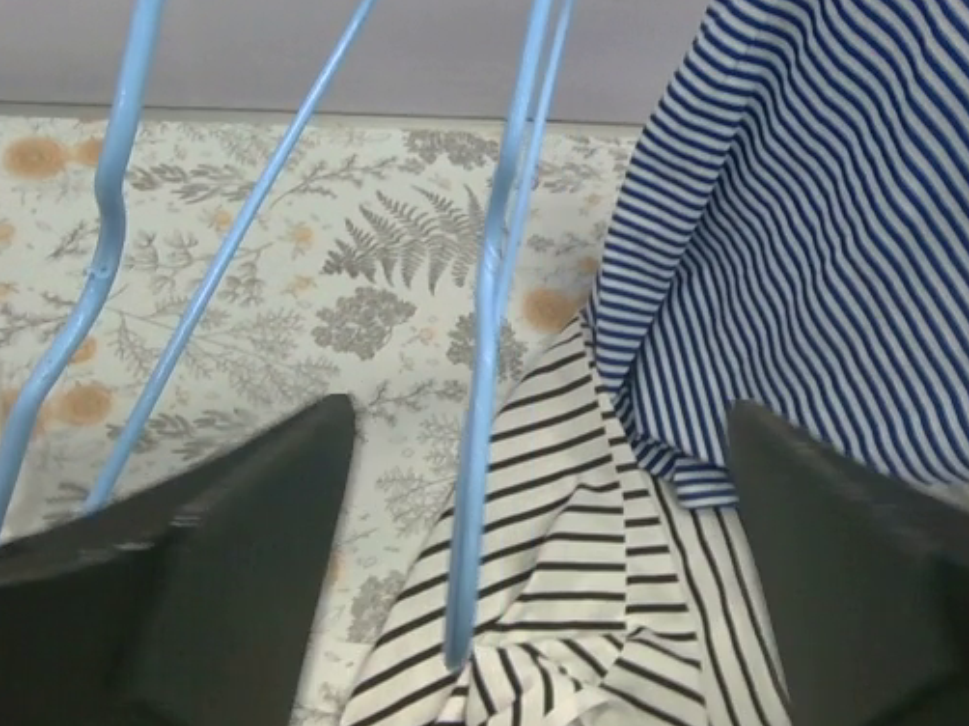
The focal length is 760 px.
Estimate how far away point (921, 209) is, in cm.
39.7
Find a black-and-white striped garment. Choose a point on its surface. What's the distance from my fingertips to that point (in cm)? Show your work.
Where the fingertips would meet: at (539, 417), depth ≈ 14.9 cm
Black-and-white striped garment: at (620, 597), depth ≈ 48.4 cm
Ahead = object depth − fingertip depth = 48.4 − 14.9 = 33.5 cm
Right of the fingertips ≈ 4.9 cm
Down from the fingertips ≈ 15.6 cm
Straight-line distance = √(ahead² + right² + down²) = √(33.5² + 4.9² + 15.6²) = 37.3 cm
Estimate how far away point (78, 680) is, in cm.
6.3
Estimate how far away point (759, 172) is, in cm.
47.5
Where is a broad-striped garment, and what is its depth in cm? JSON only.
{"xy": [898, 213], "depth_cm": 40.6}
